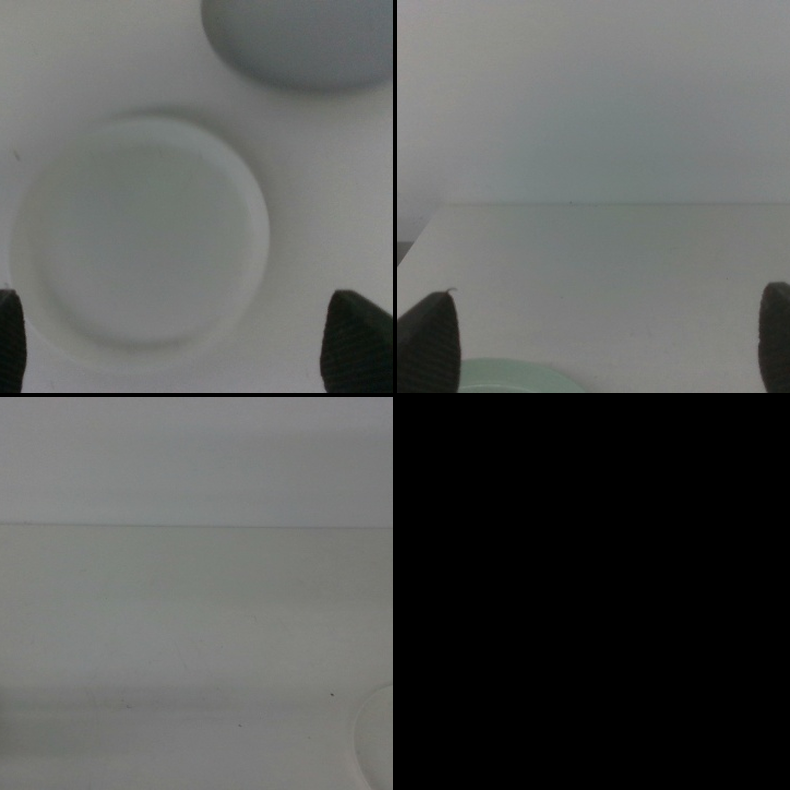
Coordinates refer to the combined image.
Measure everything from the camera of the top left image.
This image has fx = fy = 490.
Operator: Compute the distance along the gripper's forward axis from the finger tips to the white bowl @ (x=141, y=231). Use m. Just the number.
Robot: 0.229
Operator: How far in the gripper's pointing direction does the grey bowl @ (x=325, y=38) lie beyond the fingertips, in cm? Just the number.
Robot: 30.2
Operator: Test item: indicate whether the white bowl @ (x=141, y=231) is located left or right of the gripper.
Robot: left
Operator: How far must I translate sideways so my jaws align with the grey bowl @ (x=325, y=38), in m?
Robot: right: 0.130
